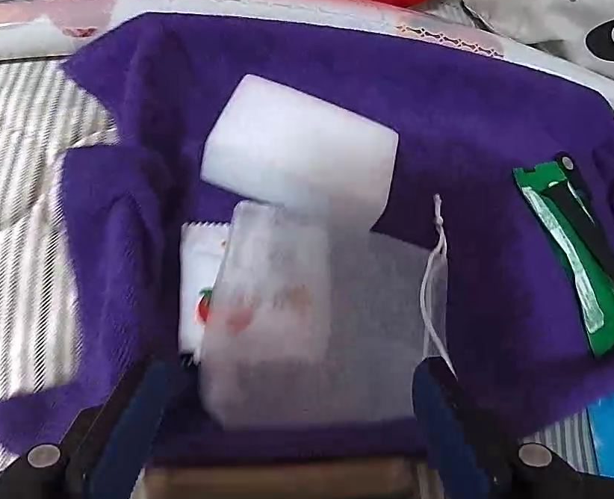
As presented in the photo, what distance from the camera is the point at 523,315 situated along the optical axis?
8.86 inches

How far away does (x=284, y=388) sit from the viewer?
0.169m

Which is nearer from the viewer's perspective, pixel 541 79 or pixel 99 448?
pixel 99 448

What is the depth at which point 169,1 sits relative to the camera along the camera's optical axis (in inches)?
8.38

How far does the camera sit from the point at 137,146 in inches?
6.57

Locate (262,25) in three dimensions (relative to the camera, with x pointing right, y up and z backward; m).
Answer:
(-0.023, 0.117, -0.220)

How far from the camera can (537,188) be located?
0.264m

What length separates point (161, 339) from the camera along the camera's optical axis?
157 millimetres

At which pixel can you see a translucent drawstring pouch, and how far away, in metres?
(274, 317), 0.183 metres

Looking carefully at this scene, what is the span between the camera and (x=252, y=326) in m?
0.178

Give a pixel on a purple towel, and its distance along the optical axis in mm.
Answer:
(454, 145), 263 mm

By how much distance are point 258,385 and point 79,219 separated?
0.298ft

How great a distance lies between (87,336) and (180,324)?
37 mm

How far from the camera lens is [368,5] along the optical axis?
10.00 inches

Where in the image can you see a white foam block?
(300, 157)

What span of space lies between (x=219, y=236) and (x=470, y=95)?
7.25 inches

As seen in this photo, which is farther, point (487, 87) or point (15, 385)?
point (487, 87)

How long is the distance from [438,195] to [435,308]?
0.067 metres

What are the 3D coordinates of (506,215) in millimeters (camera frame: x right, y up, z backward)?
(117, 20, -251)

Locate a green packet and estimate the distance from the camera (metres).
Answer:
(581, 266), 0.243 metres
